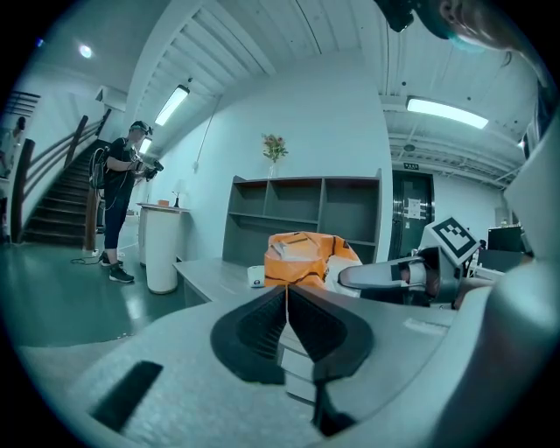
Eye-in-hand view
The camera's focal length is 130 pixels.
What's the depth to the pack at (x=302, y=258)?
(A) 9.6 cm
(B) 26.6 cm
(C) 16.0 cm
(C)
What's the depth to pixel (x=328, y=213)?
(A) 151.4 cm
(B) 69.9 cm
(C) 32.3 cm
(B)
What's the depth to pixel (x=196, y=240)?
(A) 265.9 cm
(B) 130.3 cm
(B)
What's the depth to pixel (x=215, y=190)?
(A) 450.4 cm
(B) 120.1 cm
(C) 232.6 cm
(B)
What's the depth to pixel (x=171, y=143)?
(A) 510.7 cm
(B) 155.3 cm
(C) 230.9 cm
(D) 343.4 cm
(C)
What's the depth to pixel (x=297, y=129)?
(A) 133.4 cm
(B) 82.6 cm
(B)
